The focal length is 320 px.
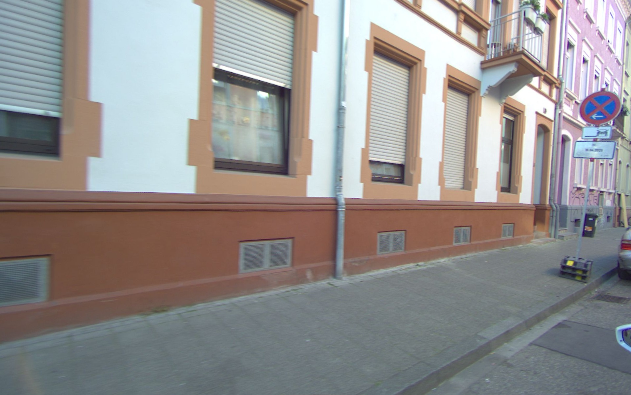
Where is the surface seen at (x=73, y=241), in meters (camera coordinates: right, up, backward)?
(-2.22, -0.36, -2.95)

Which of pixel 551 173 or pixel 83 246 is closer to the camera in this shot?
pixel 83 246

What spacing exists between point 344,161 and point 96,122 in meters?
3.30

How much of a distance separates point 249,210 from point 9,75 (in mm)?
2502

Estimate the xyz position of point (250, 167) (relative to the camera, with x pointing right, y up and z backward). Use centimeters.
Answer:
(-91, 42, -438)

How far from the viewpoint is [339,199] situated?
4972 mm

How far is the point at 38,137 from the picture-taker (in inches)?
123

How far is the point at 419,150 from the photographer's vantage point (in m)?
6.49

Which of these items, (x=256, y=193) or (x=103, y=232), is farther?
(x=256, y=193)

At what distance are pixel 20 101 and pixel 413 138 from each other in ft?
18.7

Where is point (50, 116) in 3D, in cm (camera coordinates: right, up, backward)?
(-250, 75, -302)

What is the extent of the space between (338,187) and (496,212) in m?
5.89

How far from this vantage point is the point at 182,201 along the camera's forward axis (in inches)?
139

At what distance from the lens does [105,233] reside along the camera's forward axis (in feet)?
10.2

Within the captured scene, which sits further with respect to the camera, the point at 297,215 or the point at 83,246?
the point at 297,215

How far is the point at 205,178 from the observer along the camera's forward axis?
379 cm

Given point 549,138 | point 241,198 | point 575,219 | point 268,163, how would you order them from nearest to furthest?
1. point 241,198
2. point 268,163
3. point 549,138
4. point 575,219

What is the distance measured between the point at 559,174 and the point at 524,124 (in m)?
4.57

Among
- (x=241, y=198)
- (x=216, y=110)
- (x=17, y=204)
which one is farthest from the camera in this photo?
(x=216, y=110)

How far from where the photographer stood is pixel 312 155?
4.77 meters

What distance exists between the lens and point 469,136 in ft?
26.0

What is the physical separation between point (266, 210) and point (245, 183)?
0.43m

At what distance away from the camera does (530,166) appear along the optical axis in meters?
11.5
